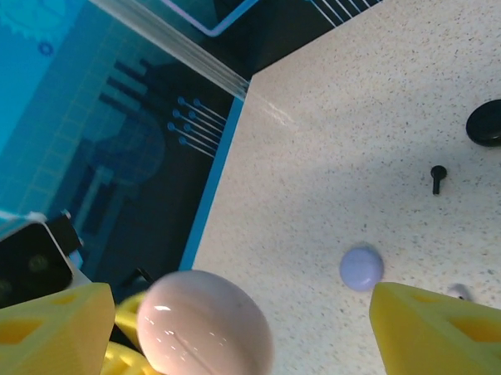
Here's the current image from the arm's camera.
In a straight line, how far is the black earbud at pixel (438,177) from the fingertips (centimeters)? Just the number. -> 33.3
Is the lilac round case at pixel (361,267) on the gripper's right or left side? -> right
